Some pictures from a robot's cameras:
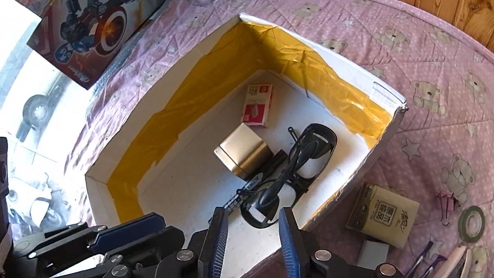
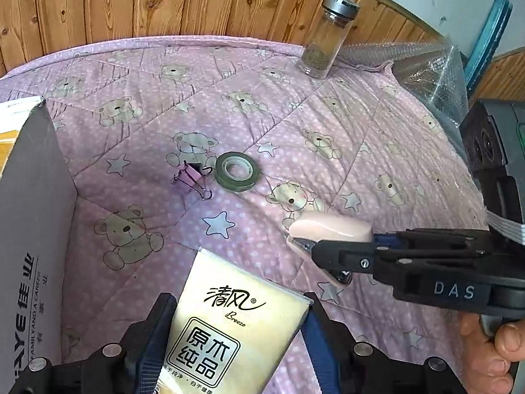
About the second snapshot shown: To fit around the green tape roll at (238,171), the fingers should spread 5.0 centimetres.
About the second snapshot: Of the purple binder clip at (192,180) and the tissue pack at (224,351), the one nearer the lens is the tissue pack.
